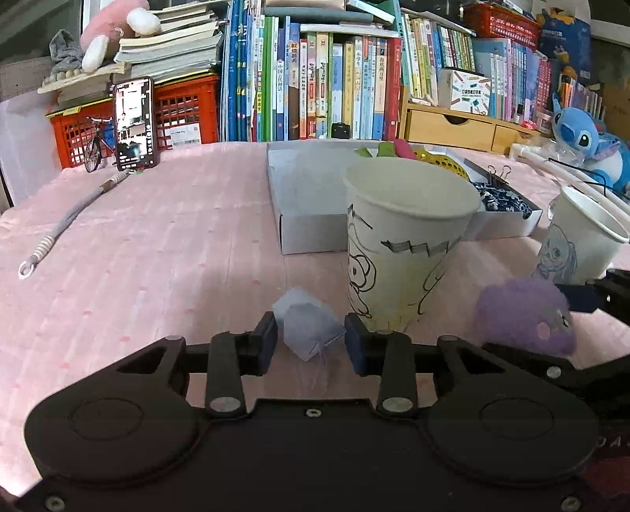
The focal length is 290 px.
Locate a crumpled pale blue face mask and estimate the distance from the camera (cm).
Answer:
(309,327), 13.9 cm

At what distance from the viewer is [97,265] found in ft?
0.696

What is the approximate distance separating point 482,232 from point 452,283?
8.6 cm

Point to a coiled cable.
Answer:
(75, 210)

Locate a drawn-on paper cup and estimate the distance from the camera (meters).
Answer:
(410, 240), 0.128 meters

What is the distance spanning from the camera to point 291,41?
1.507 ft

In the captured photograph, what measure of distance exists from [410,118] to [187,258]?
51.9 cm

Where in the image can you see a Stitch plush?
[587, 142]

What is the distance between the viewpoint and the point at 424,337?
0.556ft

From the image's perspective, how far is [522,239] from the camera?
0.875 feet

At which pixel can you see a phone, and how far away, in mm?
(134, 122), 397 mm

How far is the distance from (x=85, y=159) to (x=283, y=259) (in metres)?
0.525

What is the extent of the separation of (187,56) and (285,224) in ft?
1.353

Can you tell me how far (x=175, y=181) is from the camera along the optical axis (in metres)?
0.366

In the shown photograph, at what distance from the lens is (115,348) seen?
0.147m

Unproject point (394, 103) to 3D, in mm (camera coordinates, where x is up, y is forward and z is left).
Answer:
(298, 538, -168)

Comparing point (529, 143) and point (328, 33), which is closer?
point (328, 33)

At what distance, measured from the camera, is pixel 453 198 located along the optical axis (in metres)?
0.151

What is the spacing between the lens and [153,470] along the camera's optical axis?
0.036 metres

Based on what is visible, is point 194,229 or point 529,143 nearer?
point 194,229

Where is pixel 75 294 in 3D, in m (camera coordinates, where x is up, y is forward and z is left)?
(-0.038, 0.181, 0.195)

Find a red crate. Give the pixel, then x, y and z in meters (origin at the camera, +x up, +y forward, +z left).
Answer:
(181, 114), at (0.244, 0.459, 0.239)

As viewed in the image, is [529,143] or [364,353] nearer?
[364,353]
